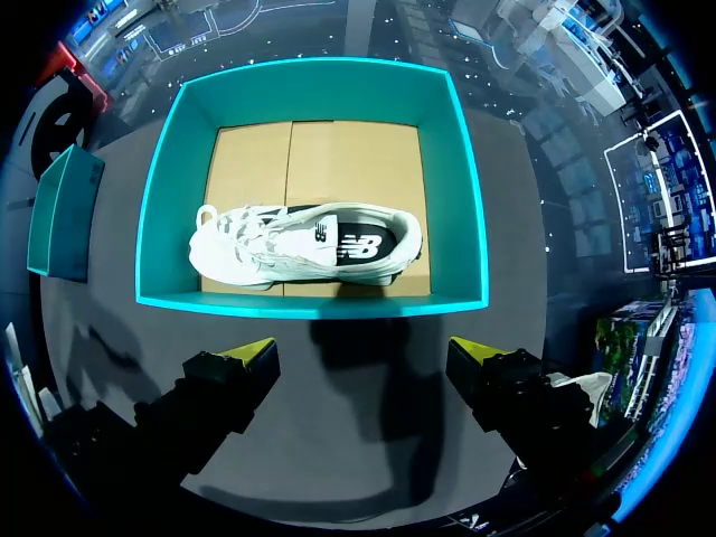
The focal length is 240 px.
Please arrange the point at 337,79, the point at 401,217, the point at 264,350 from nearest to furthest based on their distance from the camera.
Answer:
the point at 264,350 < the point at 401,217 < the point at 337,79

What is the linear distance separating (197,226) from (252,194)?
0.337 feet

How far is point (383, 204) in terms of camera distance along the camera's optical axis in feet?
1.122

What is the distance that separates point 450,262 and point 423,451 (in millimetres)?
348

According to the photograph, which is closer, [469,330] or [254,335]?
[254,335]

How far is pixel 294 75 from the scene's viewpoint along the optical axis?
0.233 meters

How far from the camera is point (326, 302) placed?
0.799ft

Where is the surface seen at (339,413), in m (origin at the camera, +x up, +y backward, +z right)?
(-0.241, -0.310, -0.037)

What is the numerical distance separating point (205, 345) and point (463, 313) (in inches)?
16.38

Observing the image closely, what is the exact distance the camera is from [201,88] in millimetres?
212

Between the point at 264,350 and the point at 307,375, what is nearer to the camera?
the point at 264,350

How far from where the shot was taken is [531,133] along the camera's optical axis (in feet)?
3.488

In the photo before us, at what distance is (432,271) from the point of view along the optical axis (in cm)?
33.2

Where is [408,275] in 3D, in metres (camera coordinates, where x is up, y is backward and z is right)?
(-0.025, -0.337, 0.066)

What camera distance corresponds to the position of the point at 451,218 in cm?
27.0

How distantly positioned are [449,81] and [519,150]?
284 millimetres

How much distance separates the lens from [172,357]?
0.286 m

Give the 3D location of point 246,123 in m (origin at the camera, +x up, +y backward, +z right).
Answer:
(0.230, -0.323, -0.199)

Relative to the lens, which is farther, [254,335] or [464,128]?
[254,335]

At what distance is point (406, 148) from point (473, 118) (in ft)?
0.639

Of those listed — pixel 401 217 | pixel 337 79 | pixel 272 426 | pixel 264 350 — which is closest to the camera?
pixel 264 350

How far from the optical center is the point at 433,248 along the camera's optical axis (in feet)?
1.075

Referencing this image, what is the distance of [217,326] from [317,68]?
389 mm
